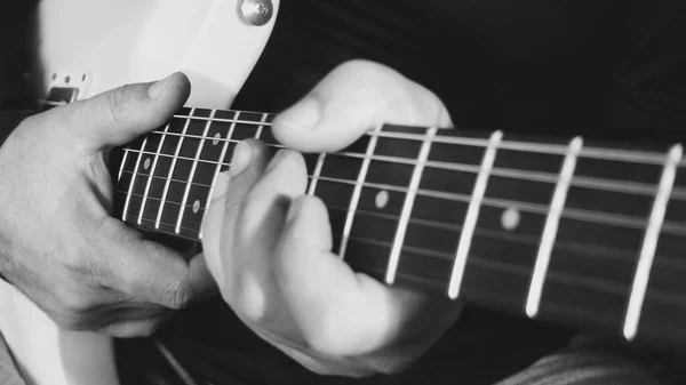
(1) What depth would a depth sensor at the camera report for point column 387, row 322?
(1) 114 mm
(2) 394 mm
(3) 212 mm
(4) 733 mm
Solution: 3
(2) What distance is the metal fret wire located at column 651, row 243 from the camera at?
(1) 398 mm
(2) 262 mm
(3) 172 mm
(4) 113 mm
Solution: 3
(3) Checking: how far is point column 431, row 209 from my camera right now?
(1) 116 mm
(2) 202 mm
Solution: 2
